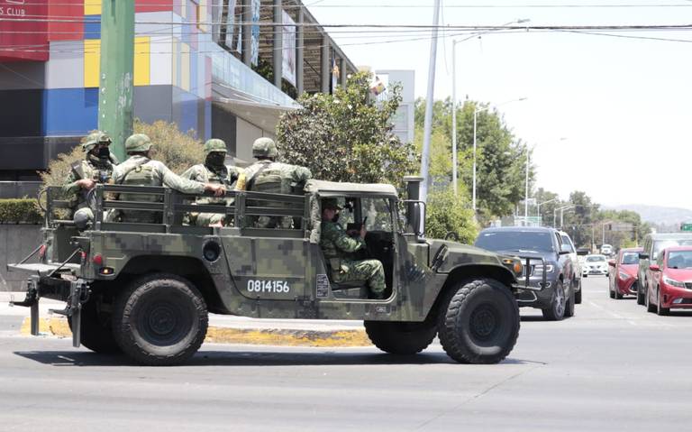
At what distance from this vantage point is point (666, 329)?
18312 millimetres

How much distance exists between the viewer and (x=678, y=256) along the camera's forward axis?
23875 millimetres

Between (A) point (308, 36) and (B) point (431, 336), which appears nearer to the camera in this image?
(B) point (431, 336)

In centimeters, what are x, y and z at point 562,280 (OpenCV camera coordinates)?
(434, 128, 2142)

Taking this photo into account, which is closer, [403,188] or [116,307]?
[116,307]

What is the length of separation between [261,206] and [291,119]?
18.6 m

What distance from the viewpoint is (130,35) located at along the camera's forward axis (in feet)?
51.4

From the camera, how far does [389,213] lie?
11.6m

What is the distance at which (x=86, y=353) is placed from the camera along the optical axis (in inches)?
474

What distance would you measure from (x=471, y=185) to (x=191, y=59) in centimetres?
4173

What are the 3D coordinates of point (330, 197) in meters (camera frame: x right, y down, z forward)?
(-0.17, -0.20, 11.28)

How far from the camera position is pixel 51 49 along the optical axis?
111ft

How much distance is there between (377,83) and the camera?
4681 centimetres

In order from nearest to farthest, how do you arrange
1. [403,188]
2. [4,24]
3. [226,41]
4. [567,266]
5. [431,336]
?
[431,336] < [567,266] < [403,188] < [4,24] < [226,41]

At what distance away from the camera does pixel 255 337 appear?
13.9 metres

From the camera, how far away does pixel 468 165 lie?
2694 inches

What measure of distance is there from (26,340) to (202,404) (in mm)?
5849

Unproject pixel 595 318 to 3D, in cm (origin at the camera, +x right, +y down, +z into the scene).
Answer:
(508, 209, 2181)

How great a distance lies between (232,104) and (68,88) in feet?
19.0

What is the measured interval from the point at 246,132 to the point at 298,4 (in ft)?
39.6

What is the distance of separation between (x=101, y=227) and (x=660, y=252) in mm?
17184

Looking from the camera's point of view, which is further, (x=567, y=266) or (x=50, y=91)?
(x=50, y=91)

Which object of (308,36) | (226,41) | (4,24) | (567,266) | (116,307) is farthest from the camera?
(308,36)
